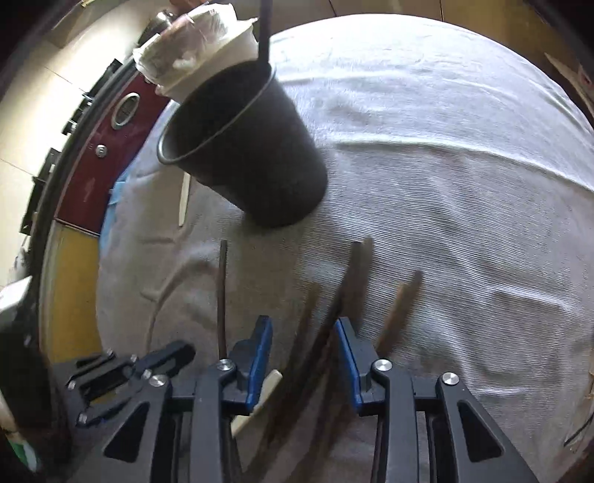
dist the surface at <482, 311> to the black plastic cup at <253, 156>?
About 0.164 meters
Need the closer of the black plastic cup at <253, 156> and the surface at <137, 224> to the camera.
The black plastic cup at <253, 156>
How far does the surface at <253, 233> lie from the point of view of this shot?
About 0.186 meters
Is the surface at <482, 311> out past 0.2 meters from the camera? Reply YES or NO.
NO
